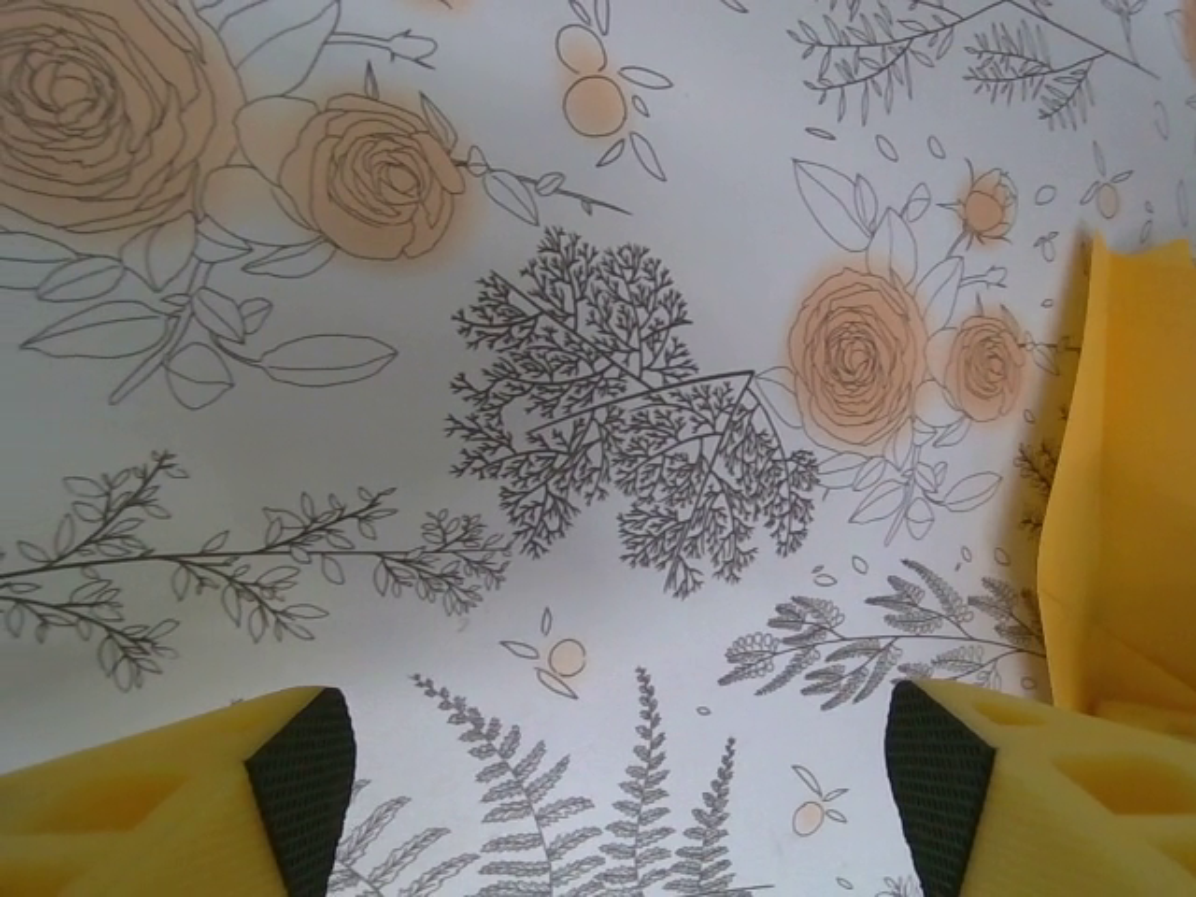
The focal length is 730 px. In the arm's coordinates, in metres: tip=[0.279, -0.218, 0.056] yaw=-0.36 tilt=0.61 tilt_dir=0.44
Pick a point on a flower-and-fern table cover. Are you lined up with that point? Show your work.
Flower-and-fern table cover: pixel (557, 378)
Spot straight below the gripper: (513, 634)
Gap right in the image ~ 0.008 m
Gap up in the image ~ 0.046 m
Image right, in the arm's axes = (cos(yaw), sin(yaw)) = (cos(-0.36), sin(-0.36)) = (0.936, -0.352)
Image up, in the arm's axes = (-sin(yaw), cos(yaw)) = (0.352, 0.936)
Move = gap right * image right + gap up * image up = 0.008 * (0.936, -0.352) + 0.046 * (0.352, 0.936) = (0.024, 0.040) m
Target = tip + move = (0.279, -0.218) + (0.024, 0.040) = (0.303, -0.178) m
Distance to move = sqrt(0.024**2 + 0.040**2) = 0.047 m
Lined up (within 0.02 m)? 0.047 >= 0.02, so no
